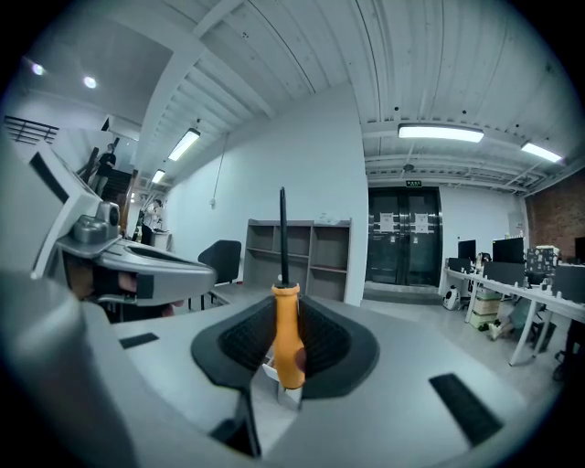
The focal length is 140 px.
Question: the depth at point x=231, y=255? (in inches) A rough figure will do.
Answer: Roughly 48in from the viewpoint.

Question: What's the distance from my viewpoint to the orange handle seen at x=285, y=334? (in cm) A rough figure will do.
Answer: That's 10cm.

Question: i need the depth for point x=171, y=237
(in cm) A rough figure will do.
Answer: About 294cm.

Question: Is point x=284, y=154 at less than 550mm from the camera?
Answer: No.

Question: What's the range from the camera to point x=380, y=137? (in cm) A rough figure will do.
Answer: The depth is 170cm.

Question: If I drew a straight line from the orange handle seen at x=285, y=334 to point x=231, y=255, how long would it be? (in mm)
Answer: My estimate is 1255mm.

